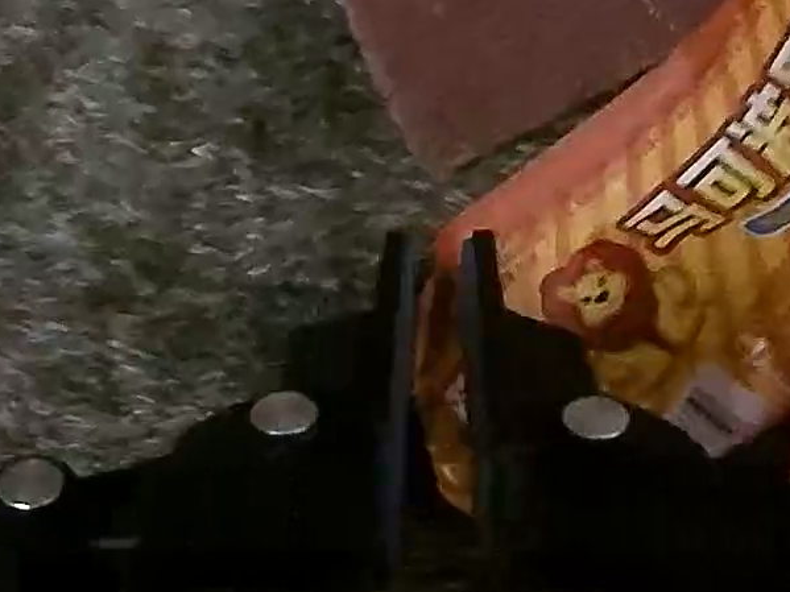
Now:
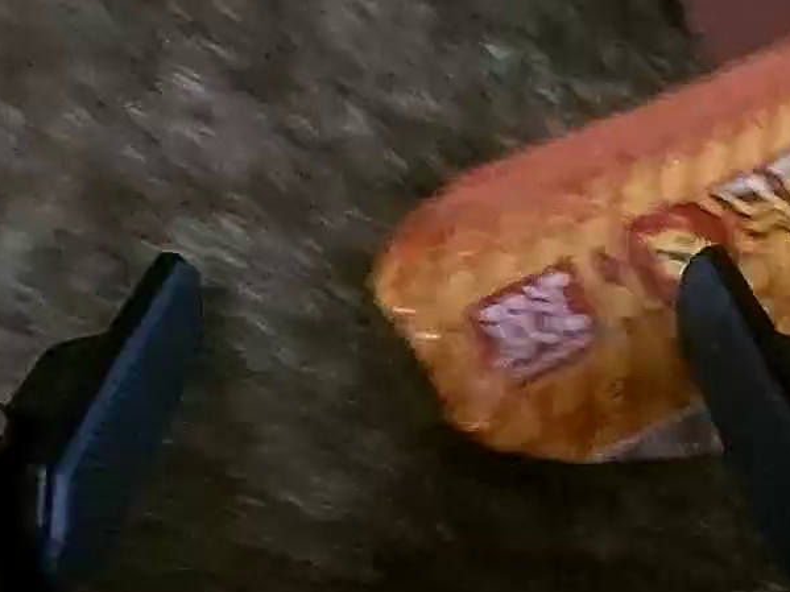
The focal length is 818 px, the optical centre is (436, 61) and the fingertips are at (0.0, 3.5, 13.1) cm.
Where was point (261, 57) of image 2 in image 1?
out of view
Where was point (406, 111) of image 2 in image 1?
[106, 218]
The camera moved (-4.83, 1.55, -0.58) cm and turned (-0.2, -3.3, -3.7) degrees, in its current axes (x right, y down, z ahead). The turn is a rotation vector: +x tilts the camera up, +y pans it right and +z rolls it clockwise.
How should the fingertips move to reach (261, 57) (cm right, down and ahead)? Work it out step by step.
Same point in image 1: out of view, so can't triangulate
Depth by eye: about 15.7 cm
Right of the camera = (x - centre x) * depth / focal length = (261 - 436) * 15.7 / 818 = -3.4 cm
Down from the camera = (y - centre y) * depth / focal length = (57 - 61) * 15.7 / 818 = -0.1 cm
Offset = (right, down, depth) - fingertips = (-3.4, -0.1, 15.7) - (0.0, 3.5, 13.1) = (-3.4, -3.6, 2.6) cm
Between the fingers? no
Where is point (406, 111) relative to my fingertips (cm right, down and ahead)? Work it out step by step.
Same point in image 1: (106, 218)
Lens distortion: too large to triangulate
Depth by eye: about 14.8 cm
Right of the camera = (x - centre x) * depth / focal length = (406 - 436) * 14.8 / 818 = -0.5 cm
Down from the camera = (y - centre y) * depth / focal length = (111 - 61) * 14.8 / 818 = 0.9 cm
Offset = (right, down, depth) - fingertips = (-0.5, 0.9, 14.8) - (0.0, 3.5, 13.1) = (-0.5, -2.6, 1.7) cm
Between the fingers? no
